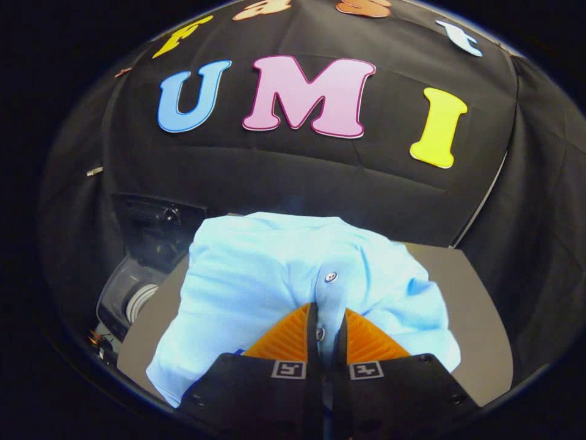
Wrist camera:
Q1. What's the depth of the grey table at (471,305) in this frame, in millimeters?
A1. About 147 millimeters.

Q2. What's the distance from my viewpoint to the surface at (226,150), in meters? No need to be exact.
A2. Depth: 0.59 meters.

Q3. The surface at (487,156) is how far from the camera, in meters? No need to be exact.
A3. Somewhere near 0.40 meters.

